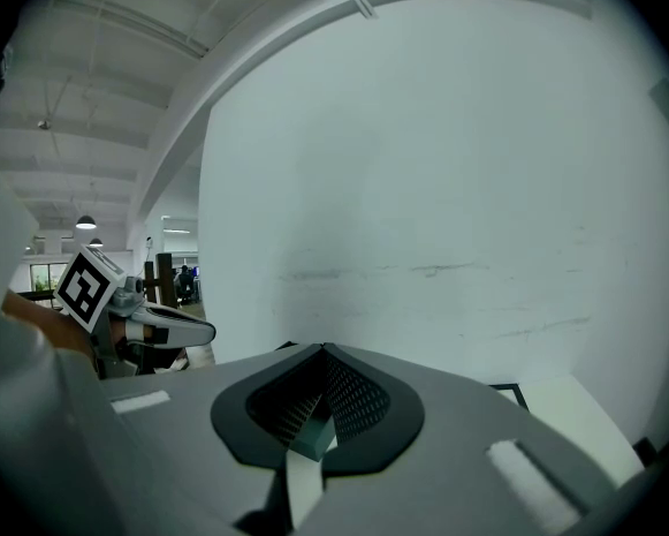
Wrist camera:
Compute the depth of point (461, 256) in camera coordinates. Report lengths in centimeters. Answer in JSON. -> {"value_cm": 30.3}
Depth of point (438, 174) from the viewer, in centimeters? Answer in JSON. -> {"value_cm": 30.5}
Estimate depth: point (240, 247). Report lengths in centimeters. Answer in JSON. -> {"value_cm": 57.7}
Compute the depth of point (408, 130) in camera coordinates. Report lengths in centimeters. Answer in JSON. -> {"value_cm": 31.5}
Determine the distance from point (433, 168) to point (408, 130). Report lengths in centimeters. Answer in JSON. -> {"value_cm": 11.0}
Please identify which of point (180, 342) and point (433, 168) is nearest the camera. Answer in JSON. -> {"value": "point (180, 342)"}
what depth is point (204, 165) at
Report lengths in centimeters. Answer in JSON. -> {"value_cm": 69.8}
Between point (180, 342) and point (461, 256), what's the distance, in centimeters? Answer in JSON. -> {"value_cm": 46.7}
